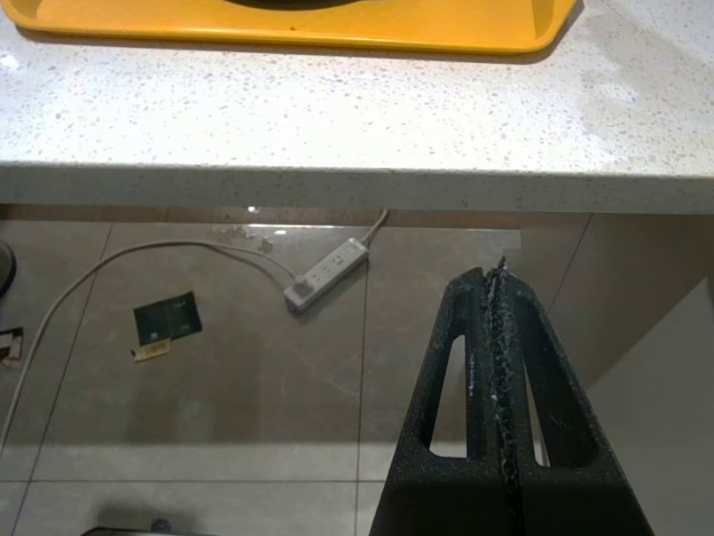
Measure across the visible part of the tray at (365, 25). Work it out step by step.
Actual size ≈ 36.7 cm
Edges: (19, 25), (561, 25)
Apparent size = 561 − 19 = 542 px
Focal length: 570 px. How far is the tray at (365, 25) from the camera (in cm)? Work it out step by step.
Distance = focal length × actual size / apparent size = 570 × 36.7 / 542 = 38.6 cm
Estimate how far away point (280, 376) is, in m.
1.175
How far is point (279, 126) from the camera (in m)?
0.362
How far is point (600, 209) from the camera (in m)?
0.382
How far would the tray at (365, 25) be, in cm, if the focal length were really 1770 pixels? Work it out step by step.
Distance = focal length × actual size / apparent size = 1770 × 36.7 / 542 = 119.9 cm
